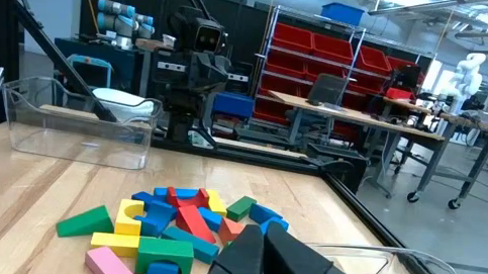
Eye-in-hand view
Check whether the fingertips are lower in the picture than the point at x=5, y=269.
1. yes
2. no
2. no
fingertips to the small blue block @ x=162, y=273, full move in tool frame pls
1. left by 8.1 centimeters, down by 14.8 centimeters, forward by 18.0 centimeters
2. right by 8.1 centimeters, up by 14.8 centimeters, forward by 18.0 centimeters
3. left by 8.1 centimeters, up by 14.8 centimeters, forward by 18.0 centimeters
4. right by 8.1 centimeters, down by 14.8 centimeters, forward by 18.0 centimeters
1. left by 8.1 centimeters, down by 14.8 centimeters, forward by 18.0 centimeters
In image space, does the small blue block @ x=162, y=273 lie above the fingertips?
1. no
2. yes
1. no
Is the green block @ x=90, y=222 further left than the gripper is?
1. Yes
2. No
1. Yes
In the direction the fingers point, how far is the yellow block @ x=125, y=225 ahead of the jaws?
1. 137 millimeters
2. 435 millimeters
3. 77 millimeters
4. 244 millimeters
4. 244 millimeters
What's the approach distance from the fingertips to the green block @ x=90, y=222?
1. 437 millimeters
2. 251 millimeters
2. 251 millimeters
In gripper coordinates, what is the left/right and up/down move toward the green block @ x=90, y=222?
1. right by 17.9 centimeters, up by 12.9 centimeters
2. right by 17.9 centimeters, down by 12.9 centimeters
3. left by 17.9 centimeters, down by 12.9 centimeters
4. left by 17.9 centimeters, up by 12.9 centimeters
3. left by 17.9 centimeters, down by 12.9 centimeters
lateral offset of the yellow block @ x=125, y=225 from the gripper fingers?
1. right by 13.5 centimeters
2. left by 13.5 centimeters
2. left by 13.5 centimeters
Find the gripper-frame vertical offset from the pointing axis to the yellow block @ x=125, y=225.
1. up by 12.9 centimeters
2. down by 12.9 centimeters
2. down by 12.9 centimeters
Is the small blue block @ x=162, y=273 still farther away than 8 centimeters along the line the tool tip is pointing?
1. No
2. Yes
2. Yes
